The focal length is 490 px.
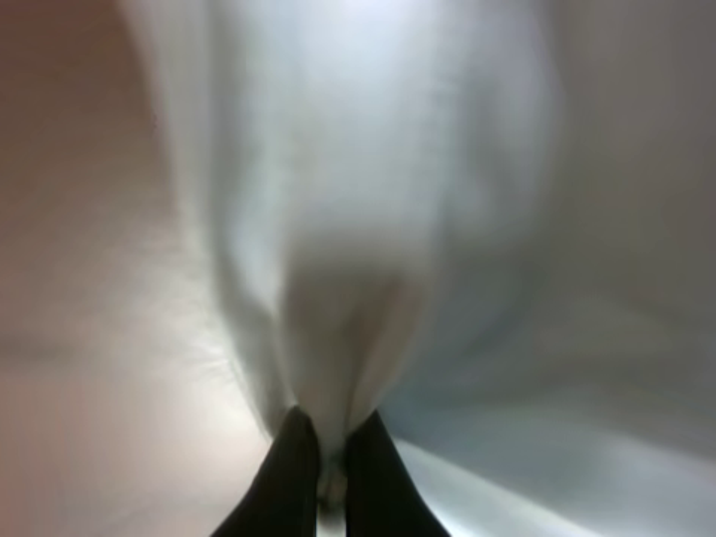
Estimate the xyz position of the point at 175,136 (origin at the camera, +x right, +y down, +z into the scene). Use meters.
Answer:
(-0.038, -0.027, 0.098)

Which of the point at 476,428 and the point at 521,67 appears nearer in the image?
the point at 521,67

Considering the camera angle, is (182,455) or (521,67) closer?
(521,67)

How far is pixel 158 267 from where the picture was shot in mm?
104

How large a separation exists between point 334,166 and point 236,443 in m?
0.069

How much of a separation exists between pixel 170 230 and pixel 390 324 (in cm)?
5.2

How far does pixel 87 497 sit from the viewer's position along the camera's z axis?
121mm

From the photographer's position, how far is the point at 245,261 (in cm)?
10.5

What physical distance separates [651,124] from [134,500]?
145 mm

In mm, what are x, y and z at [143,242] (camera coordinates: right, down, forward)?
(-47, -6, 103)

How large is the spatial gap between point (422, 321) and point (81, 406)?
8.4 cm

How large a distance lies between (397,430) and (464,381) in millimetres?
19

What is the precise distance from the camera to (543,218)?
3.99 inches

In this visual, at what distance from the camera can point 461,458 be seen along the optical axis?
4.55 inches

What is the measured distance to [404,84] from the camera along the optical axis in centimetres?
9.6

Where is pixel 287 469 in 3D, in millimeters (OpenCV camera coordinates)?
(-11, 30, 71)

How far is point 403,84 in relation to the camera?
0.096m

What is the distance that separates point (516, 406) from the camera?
11.2 centimetres

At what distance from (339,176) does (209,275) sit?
3.5 cm

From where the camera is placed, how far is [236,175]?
0.101 metres
